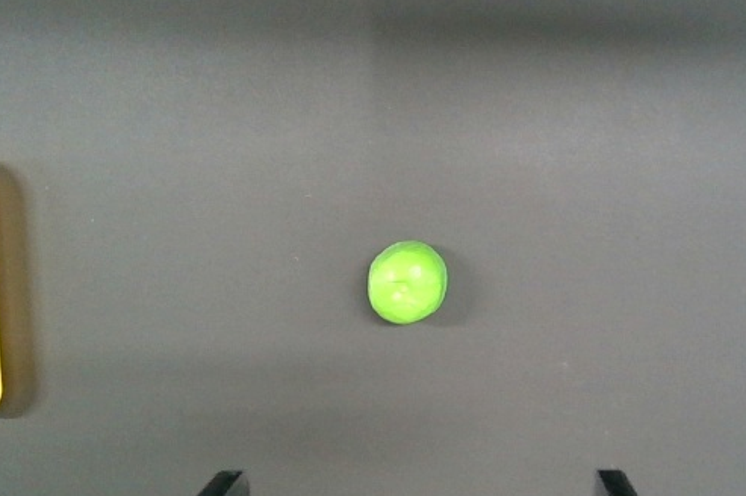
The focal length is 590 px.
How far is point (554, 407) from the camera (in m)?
0.610
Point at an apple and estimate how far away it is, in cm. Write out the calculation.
Pixel: (407, 283)
Edges: (407, 241), (407, 324)
Size in the image = 324 - 241 = 83 px
True size ≈ 7.6 cm
Depth = focal length × true size / size in the image = 590 × 7.6 / 83 = 54.0 cm
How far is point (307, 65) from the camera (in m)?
0.561
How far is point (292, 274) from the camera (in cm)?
59.0
